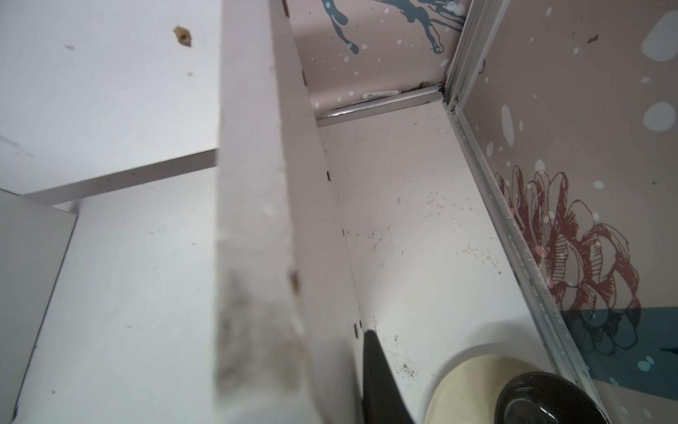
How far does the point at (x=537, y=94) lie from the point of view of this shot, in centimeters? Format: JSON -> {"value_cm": 33.9}
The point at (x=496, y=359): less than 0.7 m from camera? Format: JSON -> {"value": true}
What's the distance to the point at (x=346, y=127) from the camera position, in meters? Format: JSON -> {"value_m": 0.499}
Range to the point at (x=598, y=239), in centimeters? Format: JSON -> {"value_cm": 29.5}
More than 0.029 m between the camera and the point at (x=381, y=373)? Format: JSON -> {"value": true}
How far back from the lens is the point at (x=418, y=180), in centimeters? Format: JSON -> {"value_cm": 43.7}
